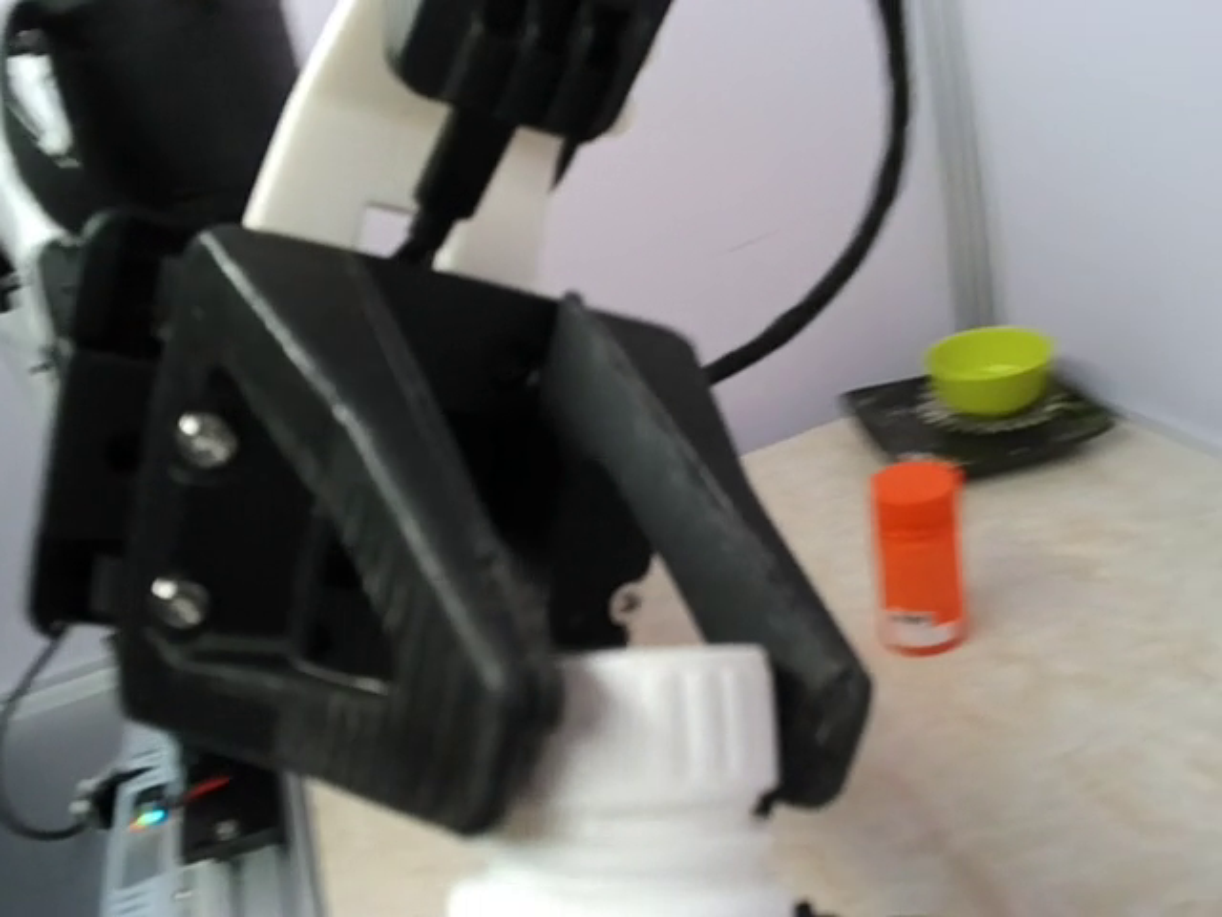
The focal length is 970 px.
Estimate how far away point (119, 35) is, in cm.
17.7
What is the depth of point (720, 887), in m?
0.076
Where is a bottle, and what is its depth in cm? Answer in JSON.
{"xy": [923, 621], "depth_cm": 55.5}
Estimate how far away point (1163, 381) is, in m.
0.767
